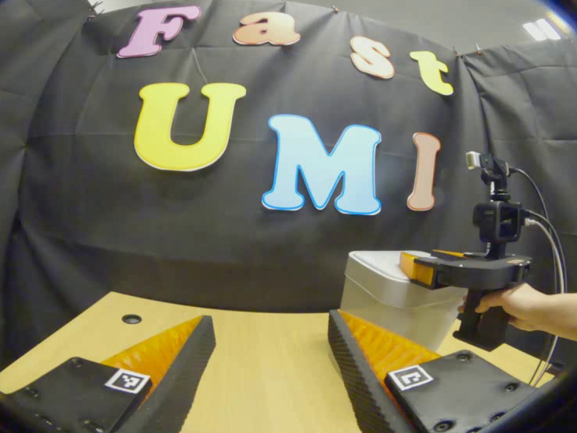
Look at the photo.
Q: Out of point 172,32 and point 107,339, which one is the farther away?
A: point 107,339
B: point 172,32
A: B
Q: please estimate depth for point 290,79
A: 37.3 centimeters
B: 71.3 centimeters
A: B
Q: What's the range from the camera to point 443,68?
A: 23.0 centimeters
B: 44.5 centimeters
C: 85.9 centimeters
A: C
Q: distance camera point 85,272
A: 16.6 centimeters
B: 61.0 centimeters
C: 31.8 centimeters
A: B
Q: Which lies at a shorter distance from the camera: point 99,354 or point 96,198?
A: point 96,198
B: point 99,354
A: B
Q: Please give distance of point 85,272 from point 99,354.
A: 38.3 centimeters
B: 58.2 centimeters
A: A
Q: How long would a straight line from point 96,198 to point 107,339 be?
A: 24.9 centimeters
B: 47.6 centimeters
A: B
